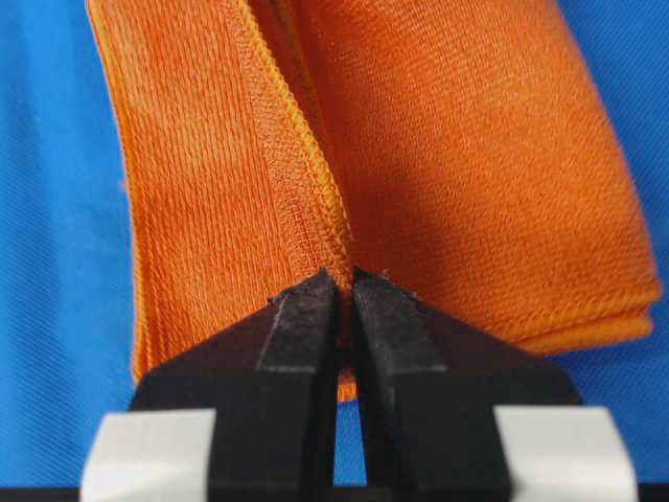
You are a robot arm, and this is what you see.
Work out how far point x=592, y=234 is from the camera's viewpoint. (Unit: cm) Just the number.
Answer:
18.0
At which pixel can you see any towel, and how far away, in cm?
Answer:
x=440, y=158, 19.2 cm
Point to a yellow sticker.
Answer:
not in view
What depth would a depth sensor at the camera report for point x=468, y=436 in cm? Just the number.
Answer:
7.7
